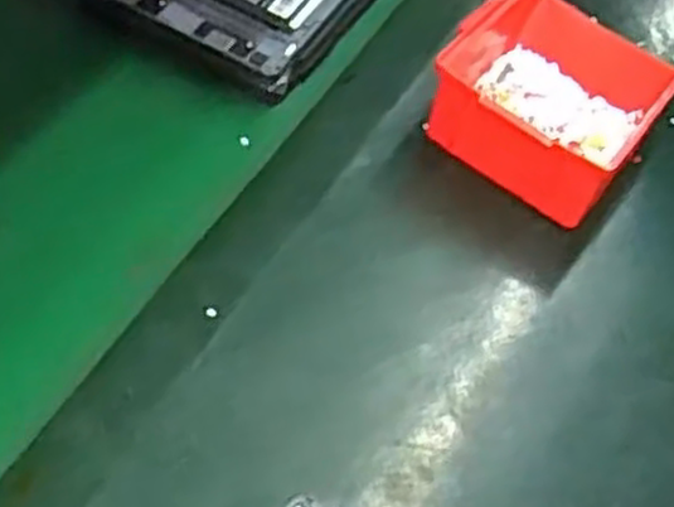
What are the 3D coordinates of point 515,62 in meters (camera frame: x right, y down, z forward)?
(0.120, -0.128, 0.624)

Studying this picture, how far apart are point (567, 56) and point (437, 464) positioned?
305mm

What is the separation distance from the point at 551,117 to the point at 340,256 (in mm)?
178

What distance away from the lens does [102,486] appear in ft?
1.440

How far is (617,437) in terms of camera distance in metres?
0.490

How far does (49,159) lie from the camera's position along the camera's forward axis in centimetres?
56.9

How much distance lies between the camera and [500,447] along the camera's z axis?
475mm

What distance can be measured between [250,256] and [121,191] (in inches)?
3.54

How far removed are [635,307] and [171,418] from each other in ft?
0.860

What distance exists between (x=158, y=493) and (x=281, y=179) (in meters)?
0.199

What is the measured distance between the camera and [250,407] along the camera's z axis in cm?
47.0

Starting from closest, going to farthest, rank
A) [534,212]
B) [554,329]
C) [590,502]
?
[590,502]
[554,329]
[534,212]

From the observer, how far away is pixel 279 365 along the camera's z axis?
485 mm

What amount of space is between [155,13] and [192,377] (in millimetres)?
253

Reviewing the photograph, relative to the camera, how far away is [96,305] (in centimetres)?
50.8

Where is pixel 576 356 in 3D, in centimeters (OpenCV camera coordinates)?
(13.1, 5.6, 51.1)

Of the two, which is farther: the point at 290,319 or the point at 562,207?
the point at 562,207

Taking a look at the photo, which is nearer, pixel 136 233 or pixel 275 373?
pixel 275 373

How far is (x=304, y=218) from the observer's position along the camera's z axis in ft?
1.781

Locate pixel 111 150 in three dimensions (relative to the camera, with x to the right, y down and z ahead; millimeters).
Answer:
(-133, -61, 572)

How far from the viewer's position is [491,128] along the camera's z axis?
550 millimetres

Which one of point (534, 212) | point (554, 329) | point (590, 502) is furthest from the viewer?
point (534, 212)
